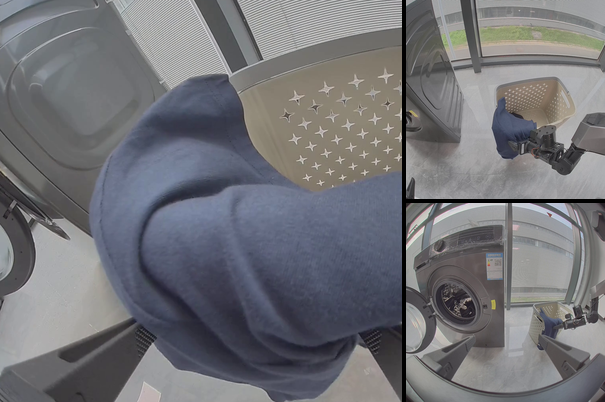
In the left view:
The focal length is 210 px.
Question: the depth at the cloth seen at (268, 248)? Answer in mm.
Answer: Roughly 50 mm.

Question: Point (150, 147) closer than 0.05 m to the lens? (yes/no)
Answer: No.

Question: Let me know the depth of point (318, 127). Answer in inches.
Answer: Roughly 9.7 in.

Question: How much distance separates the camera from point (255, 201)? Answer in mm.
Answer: Roughly 62 mm.

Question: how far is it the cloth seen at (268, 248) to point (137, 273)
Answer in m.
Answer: Roughly 0.047 m.

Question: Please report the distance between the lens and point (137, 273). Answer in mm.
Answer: Roughly 71 mm.

